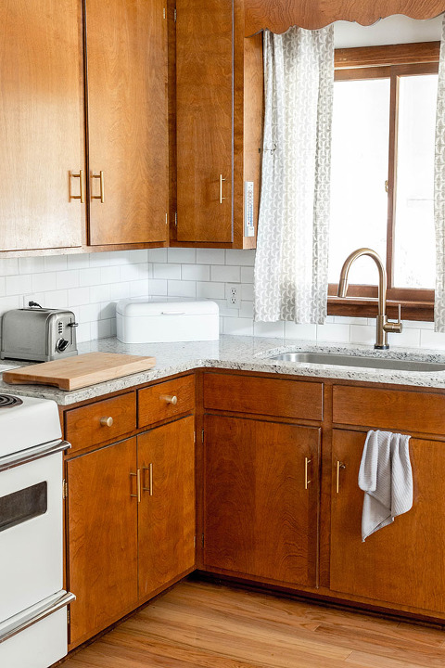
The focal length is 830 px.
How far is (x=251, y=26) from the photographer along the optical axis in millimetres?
3291

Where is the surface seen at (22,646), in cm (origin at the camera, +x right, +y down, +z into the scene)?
(-57, 89, 237)

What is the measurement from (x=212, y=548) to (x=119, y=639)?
54 centimetres

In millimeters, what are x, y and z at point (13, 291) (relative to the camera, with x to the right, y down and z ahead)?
(-790, -159, 3143)

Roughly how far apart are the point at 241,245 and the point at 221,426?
759 mm

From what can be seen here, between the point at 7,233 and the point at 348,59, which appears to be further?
the point at 348,59

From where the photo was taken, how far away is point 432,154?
134 inches

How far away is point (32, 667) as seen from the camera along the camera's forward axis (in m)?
2.41

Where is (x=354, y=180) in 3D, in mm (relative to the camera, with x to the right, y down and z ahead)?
(567, -659, 3570)

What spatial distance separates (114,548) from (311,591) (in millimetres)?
813

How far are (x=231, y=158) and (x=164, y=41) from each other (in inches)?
21.9

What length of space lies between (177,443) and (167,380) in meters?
0.26

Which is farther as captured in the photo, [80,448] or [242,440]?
[242,440]

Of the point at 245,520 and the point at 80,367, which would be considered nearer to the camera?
the point at 80,367

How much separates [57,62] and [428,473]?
188cm

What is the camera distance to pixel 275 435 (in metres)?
3.10

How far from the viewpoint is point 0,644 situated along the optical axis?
2275 millimetres

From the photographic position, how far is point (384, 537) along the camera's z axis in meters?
2.93

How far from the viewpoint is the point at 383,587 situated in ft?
9.75

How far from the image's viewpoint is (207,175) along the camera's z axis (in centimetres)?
343

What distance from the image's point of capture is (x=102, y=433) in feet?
8.82
